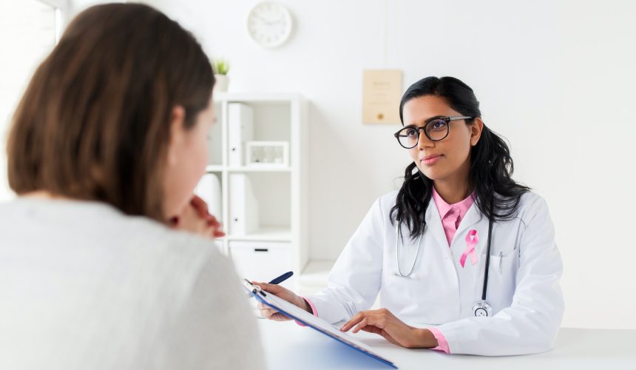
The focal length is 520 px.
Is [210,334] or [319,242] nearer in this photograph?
[210,334]

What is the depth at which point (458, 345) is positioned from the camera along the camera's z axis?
1.17 meters

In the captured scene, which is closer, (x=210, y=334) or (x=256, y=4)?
(x=210, y=334)

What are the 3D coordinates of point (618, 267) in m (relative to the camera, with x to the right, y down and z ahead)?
(1.60, 0.44, 2.79)

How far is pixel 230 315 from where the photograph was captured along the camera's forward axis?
547mm

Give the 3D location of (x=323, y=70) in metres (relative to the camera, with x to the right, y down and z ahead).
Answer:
(0.03, -0.64, 2.94)

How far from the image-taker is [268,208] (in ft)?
10.1

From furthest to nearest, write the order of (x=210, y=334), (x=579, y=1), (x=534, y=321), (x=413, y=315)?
1. (x=579, y=1)
2. (x=413, y=315)
3. (x=534, y=321)
4. (x=210, y=334)

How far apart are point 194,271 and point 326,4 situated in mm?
2647

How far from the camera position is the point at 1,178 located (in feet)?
8.27

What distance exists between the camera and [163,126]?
58 centimetres

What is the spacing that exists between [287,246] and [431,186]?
1.11 metres

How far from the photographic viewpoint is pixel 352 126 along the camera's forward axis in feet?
9.68

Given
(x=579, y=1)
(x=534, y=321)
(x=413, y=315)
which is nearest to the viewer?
(x=534, y=321)

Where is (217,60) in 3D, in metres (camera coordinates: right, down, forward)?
(-0.56, -0.70, 2.94)

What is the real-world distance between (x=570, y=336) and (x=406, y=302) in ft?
1.65

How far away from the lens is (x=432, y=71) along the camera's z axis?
287cm

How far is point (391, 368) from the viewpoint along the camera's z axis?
1.08m

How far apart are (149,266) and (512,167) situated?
1516mm

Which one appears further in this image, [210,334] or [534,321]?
[534,321]

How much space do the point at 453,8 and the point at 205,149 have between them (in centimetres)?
250

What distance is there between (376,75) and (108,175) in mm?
2468

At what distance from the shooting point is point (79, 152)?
22.1 inches
